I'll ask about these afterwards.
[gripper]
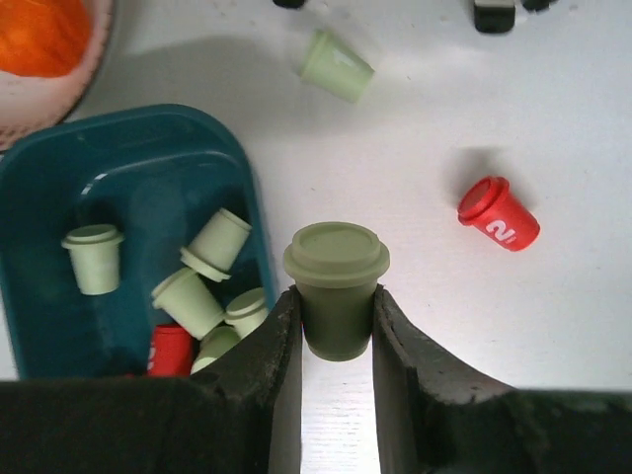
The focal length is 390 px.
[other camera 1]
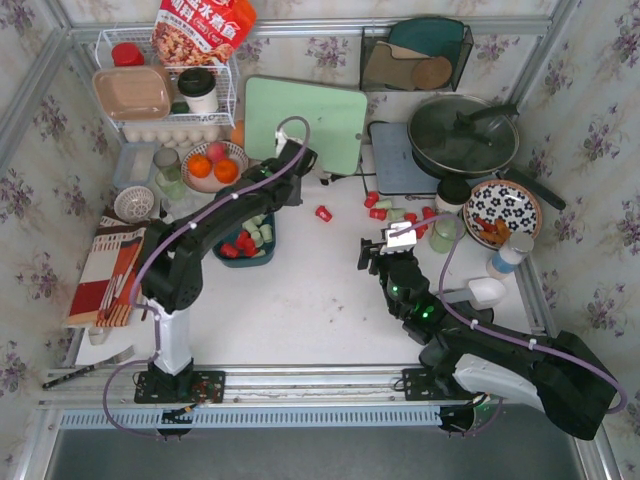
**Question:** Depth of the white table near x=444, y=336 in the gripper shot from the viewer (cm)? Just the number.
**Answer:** 26.3

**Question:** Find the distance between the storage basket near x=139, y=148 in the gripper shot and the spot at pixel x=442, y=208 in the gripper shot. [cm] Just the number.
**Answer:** 20.7

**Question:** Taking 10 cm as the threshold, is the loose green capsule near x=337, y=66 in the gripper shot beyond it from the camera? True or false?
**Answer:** True.

